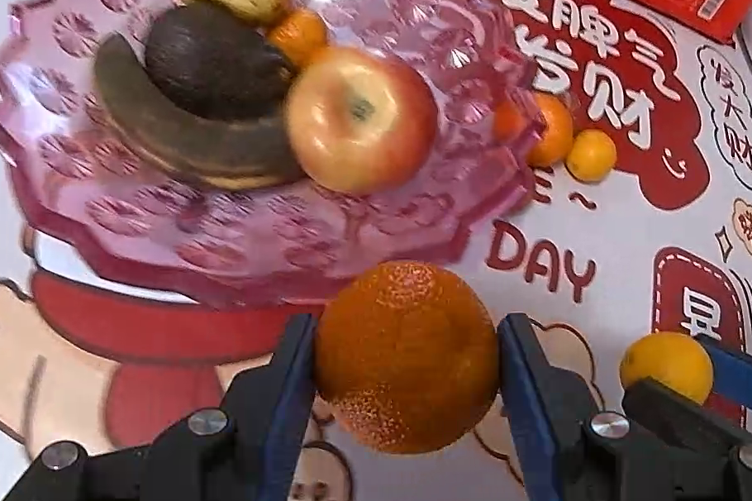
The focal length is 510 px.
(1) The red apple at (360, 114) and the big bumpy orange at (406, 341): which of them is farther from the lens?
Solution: red apple
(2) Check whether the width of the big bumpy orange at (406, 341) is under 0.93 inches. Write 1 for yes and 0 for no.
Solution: 0
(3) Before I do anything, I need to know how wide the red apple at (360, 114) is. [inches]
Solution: 2.6
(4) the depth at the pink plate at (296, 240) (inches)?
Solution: 8.4
